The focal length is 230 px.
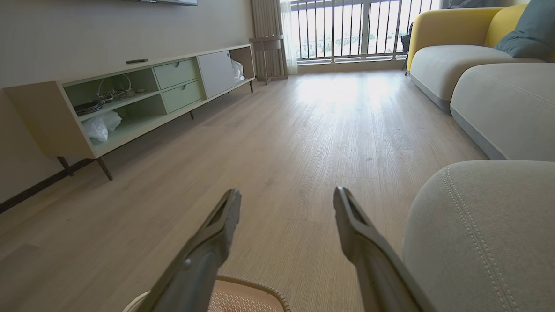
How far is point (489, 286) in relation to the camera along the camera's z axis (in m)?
0.230

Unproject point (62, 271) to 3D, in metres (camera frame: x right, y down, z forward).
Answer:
(-0.693, 0.374, 0.739)

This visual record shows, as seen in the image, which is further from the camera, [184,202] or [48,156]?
[48,156]

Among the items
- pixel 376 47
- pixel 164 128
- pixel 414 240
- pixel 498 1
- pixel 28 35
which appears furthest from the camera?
pixel 376 47

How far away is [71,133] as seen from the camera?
106.5 centimetres

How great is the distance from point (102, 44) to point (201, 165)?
1.021 meters

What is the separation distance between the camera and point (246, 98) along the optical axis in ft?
8.256

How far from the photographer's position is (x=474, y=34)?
202.7cm

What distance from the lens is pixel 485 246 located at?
0.855ft

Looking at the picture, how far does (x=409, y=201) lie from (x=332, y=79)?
2.392m

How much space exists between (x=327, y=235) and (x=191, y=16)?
2338mm

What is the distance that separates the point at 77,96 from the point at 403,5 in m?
3.645

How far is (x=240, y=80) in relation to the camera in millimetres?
2438

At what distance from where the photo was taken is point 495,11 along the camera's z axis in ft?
6.181

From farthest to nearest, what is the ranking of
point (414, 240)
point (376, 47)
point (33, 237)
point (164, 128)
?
1. point (376, 47)
2. point (164, 128)
3. point (33, 237)
4. point (414, 240)

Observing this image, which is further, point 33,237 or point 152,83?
point 152,83

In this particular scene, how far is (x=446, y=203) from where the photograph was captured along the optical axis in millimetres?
359

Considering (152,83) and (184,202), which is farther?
(152,83)

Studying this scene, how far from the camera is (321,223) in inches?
30.77

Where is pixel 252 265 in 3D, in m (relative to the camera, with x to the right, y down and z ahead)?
(-0.071, 0.317, 0.669)

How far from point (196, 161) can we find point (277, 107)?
99.0 centimetres

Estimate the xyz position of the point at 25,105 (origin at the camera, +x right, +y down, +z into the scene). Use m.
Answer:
(-1.180, -0.235, 1.067)

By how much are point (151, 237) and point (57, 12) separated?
132.8cm
